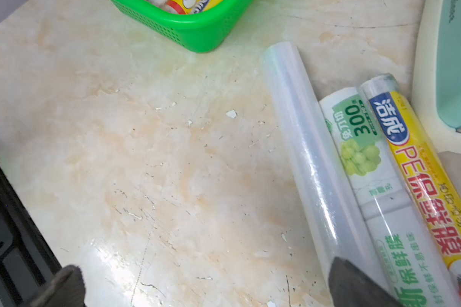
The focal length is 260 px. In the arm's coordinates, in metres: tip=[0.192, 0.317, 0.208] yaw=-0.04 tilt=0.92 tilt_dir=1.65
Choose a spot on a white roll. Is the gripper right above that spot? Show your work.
White roll: pixel (367, 181)
Where the gripper would land: (233, 268)
Error right in the picture ≈ 0.129 m
Error up in the picture ≈ 0.070 m
Picture right, in the arm's axes = (cos(yaw), sin(yaw)) = (cos(-0.04), sin(-0.04)) = (0.999, -0.040)
Picture up, in the arm's axes = (-sin(yaw), cos(yaw)) = (0.040, 0.999)
Move = error right × picture right + error up × picture up = 0.129 × (0.999, -0.040) + 0.070 × (0.040, 0.999) = (0.132, 0.065) m
Target = tip + move = (0.192, 0.317) + (0.132, 0.065) = (0.324, 0.382) m
Length of the move = √(0.132² + 0.065²) = 0.147 m
Lined up (within 0.02 m)? 0.147 ≥ 0.02, so no
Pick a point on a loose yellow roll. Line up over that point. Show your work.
Loose yellow roll: pixel (434, 196)
Where the gripper would land: (233, 268)
Error right in the picture ≈ 0.185 m
Error up in the picture ≈ 0.057 m
Picture right, in the arm's axes = (cos(yaw), sin(yaw)) = (cos(-0.04), sin(-0.04)) = (0.999, -0.040)
Picture up, in the arm's axes = (-sin(yaw), cos(yaw)) = (0.040, 0.999)
Move = error right × picture right + error up × picture up = 0.185 × (0.999, -0.040) + 0.057 × (0.040, 0.999) = (0.187, 0.050) m
Target = tip + move = (0.192, 0.317) + (0.187, 0.050) = (0.379, 0.367) m
Length of the move = √(0.187² + 0.050²) = 0.194 m
Already lined up (within 0.02 m)? 0.194 ≥ 0.02, so no
